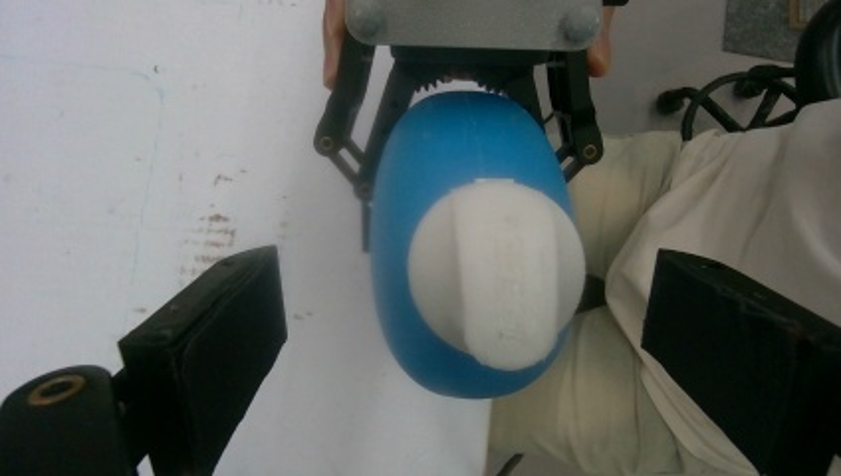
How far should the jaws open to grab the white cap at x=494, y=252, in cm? 3.1 cm
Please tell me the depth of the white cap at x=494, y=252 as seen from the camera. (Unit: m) 0.071 m
